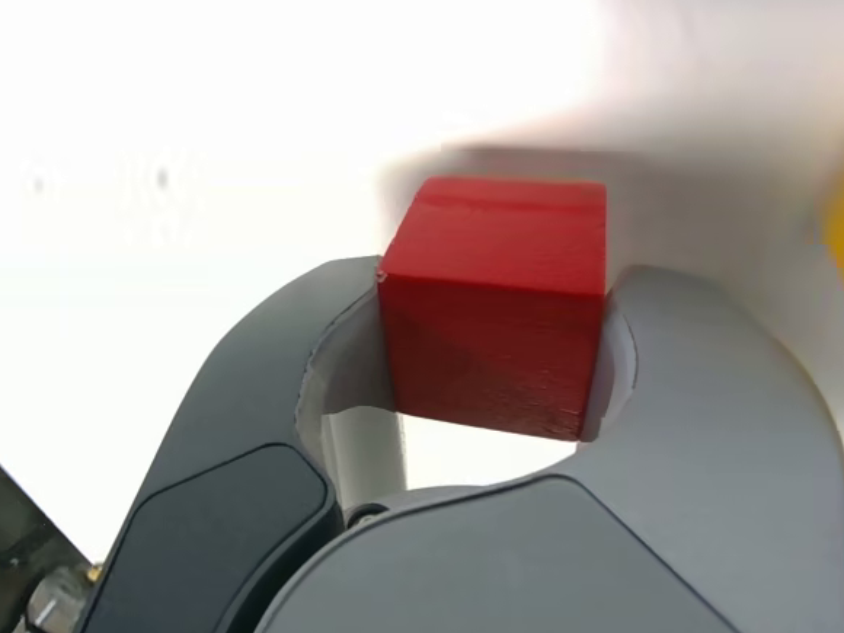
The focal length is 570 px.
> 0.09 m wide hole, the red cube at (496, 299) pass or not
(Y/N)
Y
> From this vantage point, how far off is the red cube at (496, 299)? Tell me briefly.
The estimated depth of the red cube at (496, 299) from the camera is 0.099 m.
